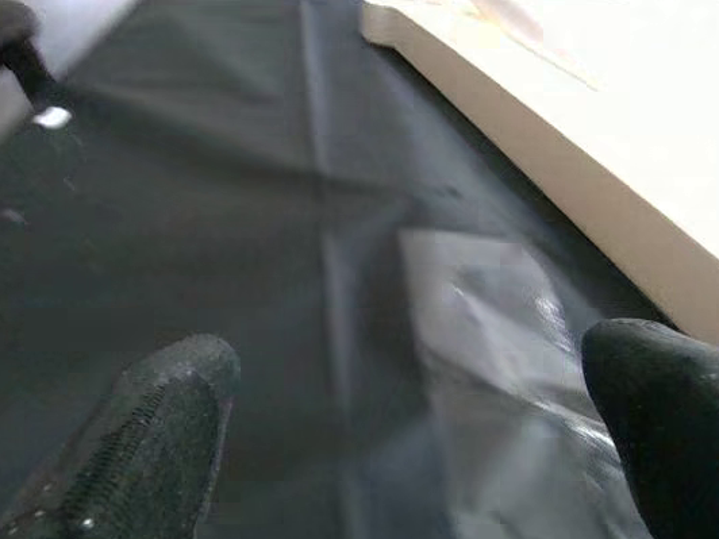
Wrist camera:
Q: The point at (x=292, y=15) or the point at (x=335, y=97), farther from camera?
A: The point at (x=292, y=15).
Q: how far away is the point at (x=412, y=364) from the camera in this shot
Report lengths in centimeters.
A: Approx. 21.2 cm.
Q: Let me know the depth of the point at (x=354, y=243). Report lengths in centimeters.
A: Approx. 27.0 cm.
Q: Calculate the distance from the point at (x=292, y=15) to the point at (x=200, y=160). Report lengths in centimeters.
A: Approx. 31.5 cm.
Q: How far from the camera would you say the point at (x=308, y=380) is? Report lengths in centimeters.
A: Approx. 20.6 cm.
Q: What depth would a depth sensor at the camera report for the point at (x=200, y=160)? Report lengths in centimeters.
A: Approx. 32.8 cm.
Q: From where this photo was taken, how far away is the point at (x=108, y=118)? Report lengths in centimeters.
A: Approx. 37.1 cm.
